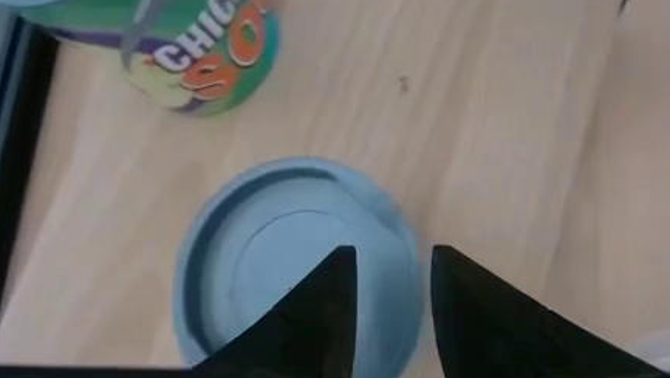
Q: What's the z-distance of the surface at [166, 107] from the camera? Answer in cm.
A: 21.1 cm.
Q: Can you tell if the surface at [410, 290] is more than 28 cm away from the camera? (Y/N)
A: N.
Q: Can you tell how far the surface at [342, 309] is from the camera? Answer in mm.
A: 78 mm.
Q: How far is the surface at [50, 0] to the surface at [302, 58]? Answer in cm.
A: 9.3 cm.
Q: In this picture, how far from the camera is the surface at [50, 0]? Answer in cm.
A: 12.5 cm.
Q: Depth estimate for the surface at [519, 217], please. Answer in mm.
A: 164 mm.
